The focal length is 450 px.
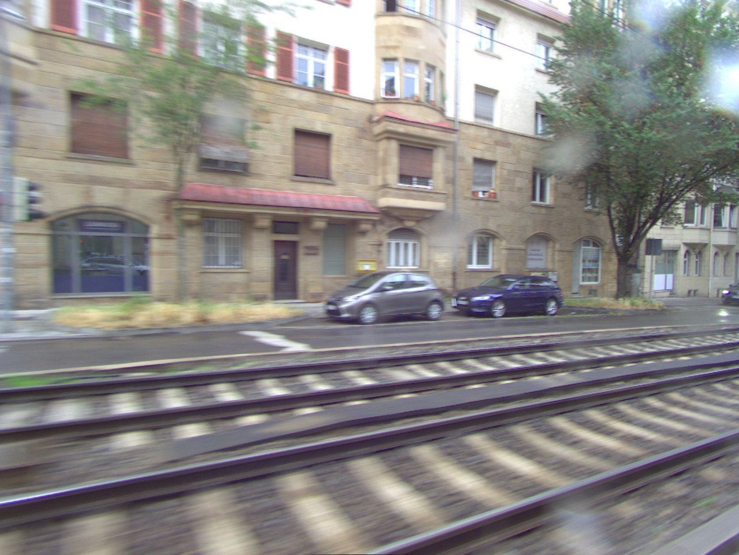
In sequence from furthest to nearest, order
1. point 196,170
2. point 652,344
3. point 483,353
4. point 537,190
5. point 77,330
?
1. point 537,190
2. point 196,170
3. point 652,344
4. point 77,330
5. point 483,353

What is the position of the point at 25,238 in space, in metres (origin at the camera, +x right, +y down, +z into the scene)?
(-9.61, -1.03, 12.56)

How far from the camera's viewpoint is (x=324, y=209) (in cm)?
1663

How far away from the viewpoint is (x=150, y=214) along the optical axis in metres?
14.2

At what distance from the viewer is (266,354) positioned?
739 cm

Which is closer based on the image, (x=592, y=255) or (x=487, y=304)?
(x=487, y=304)

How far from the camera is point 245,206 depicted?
1509 cm

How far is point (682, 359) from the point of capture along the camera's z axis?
27.9ft

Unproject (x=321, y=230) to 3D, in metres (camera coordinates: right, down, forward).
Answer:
(-1.83, -1.73, 17.39)

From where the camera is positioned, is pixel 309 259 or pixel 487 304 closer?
pixel 487 304

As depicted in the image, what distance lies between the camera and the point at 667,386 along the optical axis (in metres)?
6.75

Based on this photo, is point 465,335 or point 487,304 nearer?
point 465,335

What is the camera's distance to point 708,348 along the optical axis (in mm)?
10674

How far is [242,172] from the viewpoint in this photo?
15667 millimetres

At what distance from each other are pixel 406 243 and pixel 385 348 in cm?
1169

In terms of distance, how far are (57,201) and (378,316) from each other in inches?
391

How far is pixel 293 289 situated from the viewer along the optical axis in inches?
676

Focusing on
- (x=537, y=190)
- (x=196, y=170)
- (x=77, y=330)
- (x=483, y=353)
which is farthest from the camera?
(x=537, y=190)

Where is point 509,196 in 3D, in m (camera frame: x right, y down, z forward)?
(6.83, -3.79, 22.43)

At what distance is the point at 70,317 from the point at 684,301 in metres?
27.8

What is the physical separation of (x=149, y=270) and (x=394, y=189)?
9396 mm

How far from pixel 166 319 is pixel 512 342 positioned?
7.77 meters

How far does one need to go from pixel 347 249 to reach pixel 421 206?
377cm
